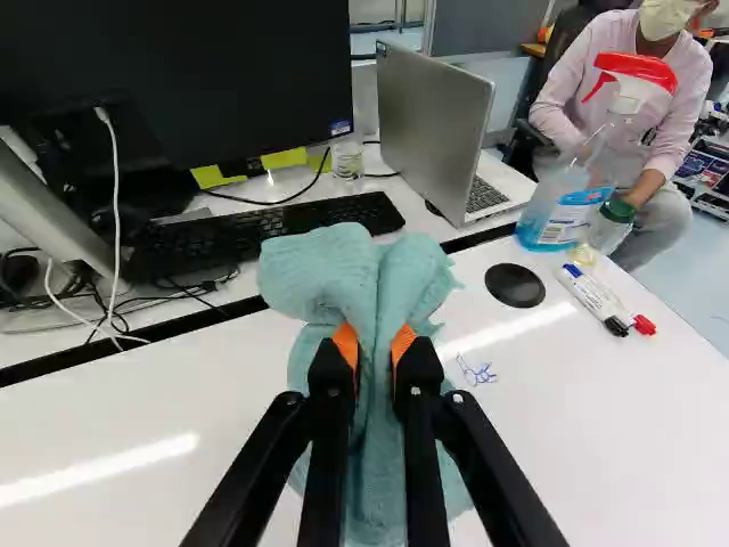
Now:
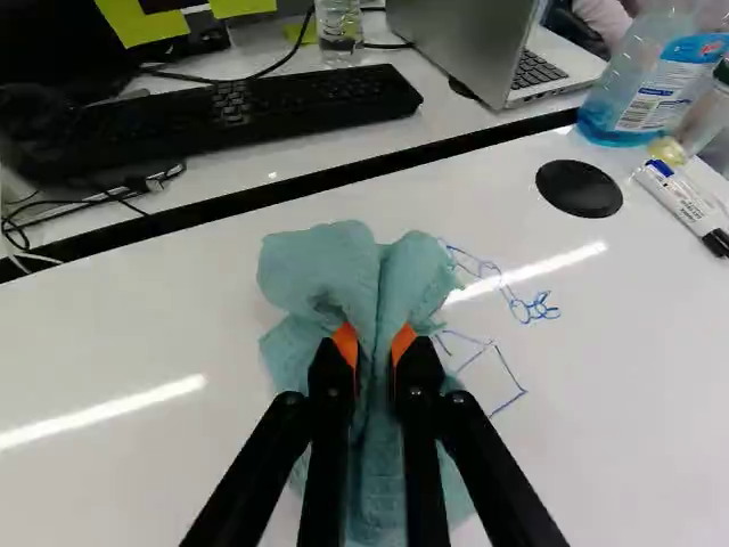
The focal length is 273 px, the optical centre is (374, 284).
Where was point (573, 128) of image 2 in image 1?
[513, 238]
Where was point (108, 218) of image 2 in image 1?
[186, 309]
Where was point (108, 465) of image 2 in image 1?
[193, 488]
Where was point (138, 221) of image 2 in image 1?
[207, 311]
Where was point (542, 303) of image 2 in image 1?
[486, 371]
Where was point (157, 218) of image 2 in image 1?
[221, 309]
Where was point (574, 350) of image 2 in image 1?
[507, 405]
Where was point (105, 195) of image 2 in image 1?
[184, 293]
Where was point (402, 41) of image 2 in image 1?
[392, 171]
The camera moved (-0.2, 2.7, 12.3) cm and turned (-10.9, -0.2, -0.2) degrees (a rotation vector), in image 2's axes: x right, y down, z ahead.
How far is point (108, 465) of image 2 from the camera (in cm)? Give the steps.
Same point in image 1: (193, 488)
Lens distortion: too large to triangulate
Depth: about 17.2 cm
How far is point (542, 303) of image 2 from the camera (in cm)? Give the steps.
Same point in image 1: (486, 371)
Lens distortion: small
With the camera's turn undone = (486, 371) rotated by (10.9, 0.2, 0.2) degrees = (482, 317)
Shift in x = 482 - 542 = -60 px
Pixels from centre = 482 - 374 = 108 px
Depth = (focal length * move right - pixels from centre * move ahead) / shift = (273 * (-0.2) - 108 * 12.3) / (-60) = (-54.6 - 1328.4) / (-60) = -1383 / (-60) = 23.1 cm
